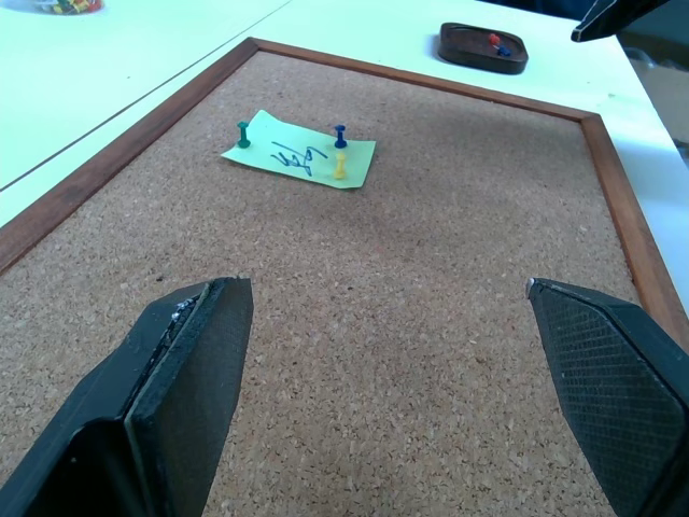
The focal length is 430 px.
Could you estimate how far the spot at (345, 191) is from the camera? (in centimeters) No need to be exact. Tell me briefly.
The range from the camera to the spot at (345, 191) is 23 cm.
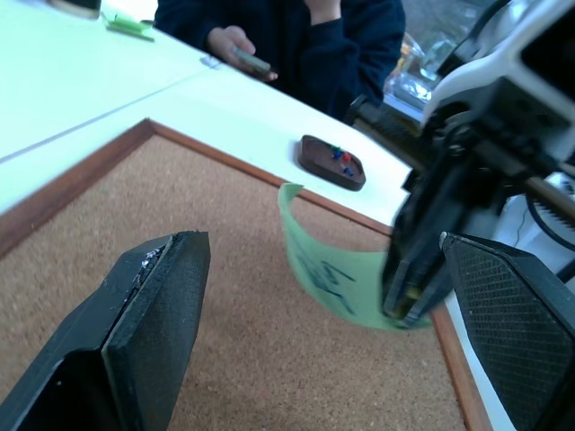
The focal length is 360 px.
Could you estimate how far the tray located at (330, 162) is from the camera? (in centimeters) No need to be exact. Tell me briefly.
The range from the camera to the tray located at (330, 162) is 45 cm.
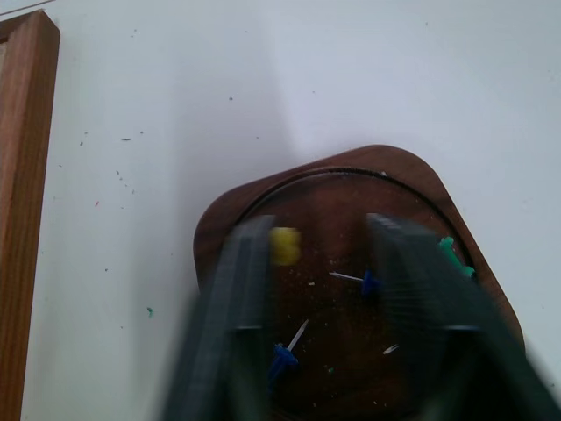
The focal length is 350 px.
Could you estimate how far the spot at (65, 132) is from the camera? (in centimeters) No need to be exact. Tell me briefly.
The range from the camera to the spot at (65, 132) is 17 cm.
